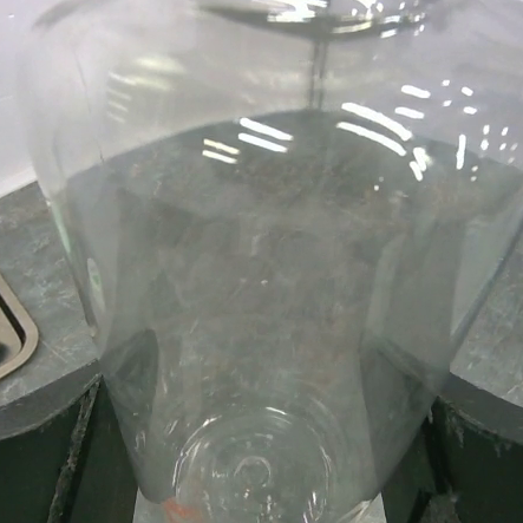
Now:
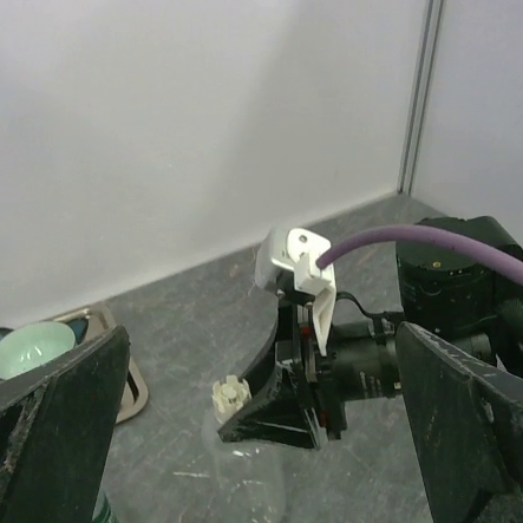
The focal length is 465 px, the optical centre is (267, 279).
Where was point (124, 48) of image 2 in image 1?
out of view
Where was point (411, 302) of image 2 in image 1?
moved
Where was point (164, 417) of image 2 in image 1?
[64, 359]
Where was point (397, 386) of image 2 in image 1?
moved
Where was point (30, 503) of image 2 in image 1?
on the gripper
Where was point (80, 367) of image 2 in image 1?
on the gripper
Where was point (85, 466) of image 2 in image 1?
on the gripper
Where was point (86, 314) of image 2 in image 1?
out of view
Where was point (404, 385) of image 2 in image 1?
on the gripper
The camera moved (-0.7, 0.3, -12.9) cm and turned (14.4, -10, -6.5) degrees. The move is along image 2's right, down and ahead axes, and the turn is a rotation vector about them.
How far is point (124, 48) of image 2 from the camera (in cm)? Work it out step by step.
Match in image 1: out of view, so can't triangulate
Depth ≈ 65.9 cm
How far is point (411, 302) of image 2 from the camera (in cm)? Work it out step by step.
Match in image 1: it moved, so can't triangulate
Depth ≈ 28.6 cm
